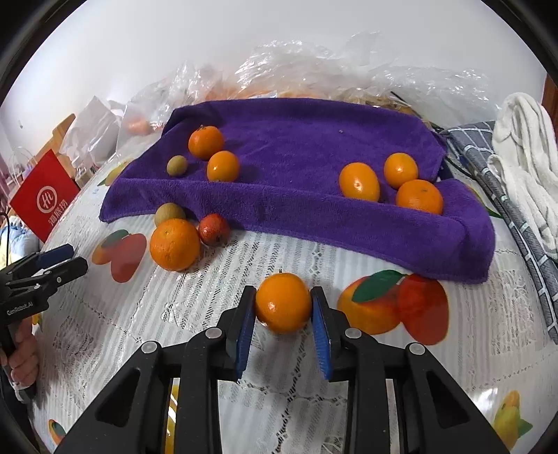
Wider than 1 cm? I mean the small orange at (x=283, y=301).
yes
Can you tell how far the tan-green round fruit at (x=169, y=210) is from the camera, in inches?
6.1 in
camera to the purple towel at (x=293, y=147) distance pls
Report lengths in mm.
228 mm
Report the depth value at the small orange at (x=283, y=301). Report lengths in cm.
9.8 cm
